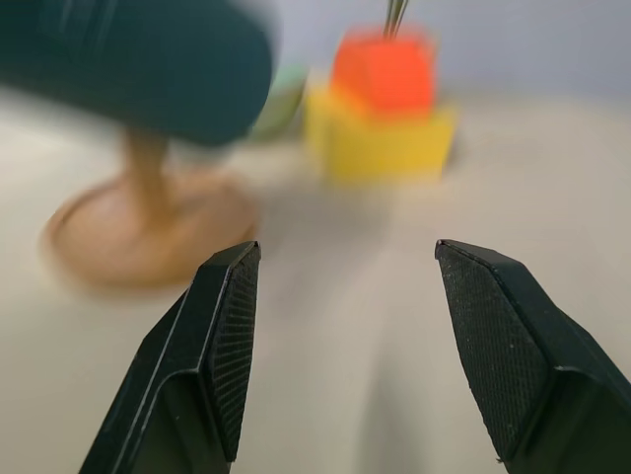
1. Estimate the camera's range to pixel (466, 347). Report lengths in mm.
Approximately 84 mm.
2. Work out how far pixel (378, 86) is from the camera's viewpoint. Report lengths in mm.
Approximately 298 mm.
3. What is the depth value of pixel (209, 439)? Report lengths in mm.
Approximately 64 mm.
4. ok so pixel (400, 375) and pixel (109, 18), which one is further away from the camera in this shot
Pixel (400, 375).
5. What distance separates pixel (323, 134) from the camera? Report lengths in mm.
Approximately 324 mm.
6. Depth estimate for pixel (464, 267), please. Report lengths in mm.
Approximately 86 mm.
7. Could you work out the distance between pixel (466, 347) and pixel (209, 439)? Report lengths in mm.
Approximately 55 mm.
